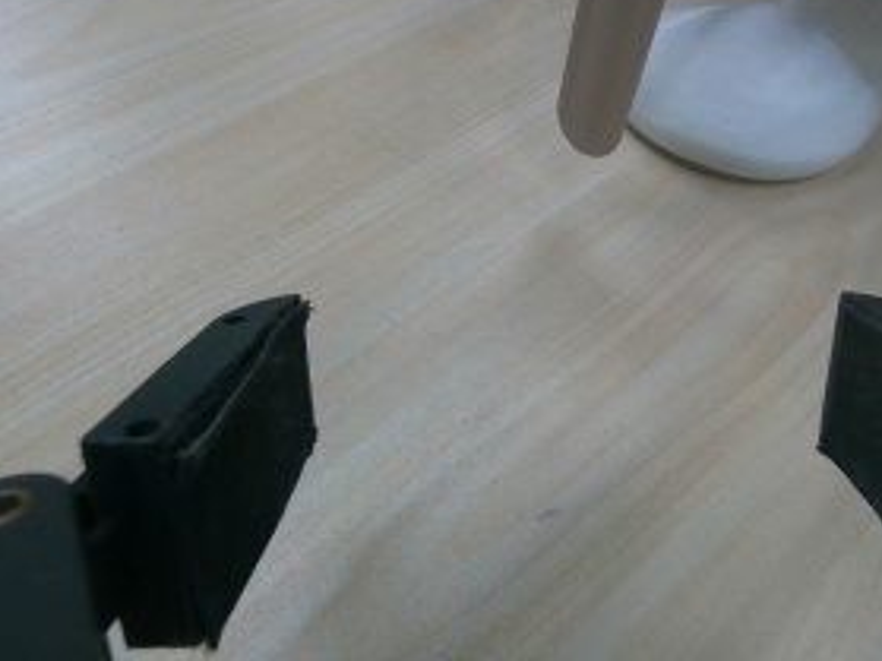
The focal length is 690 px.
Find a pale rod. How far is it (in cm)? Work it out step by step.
Location: (611, 11)
Endpoints: (577, 9), (652, 32)
Size in pixels = √((652 - 577)² + (32 - 9)²) = 78 px
Physical size ≈ 1.6 cm
Distance = focal length · physical size / size in pixels = 690 · 1.6 / 78 = 14.2 cm
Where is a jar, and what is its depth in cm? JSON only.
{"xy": [861, 11], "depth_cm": 14.4}
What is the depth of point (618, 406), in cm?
14.4
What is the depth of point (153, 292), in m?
0.151
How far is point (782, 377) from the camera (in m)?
0.150
